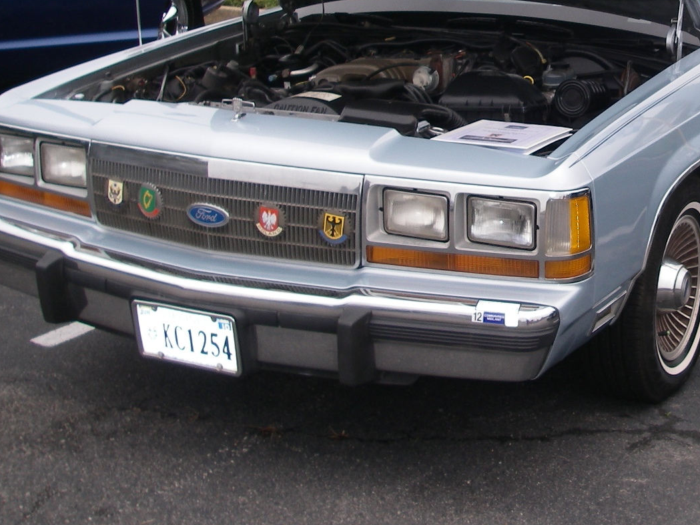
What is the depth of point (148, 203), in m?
3.29
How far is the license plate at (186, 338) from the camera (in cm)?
324.3
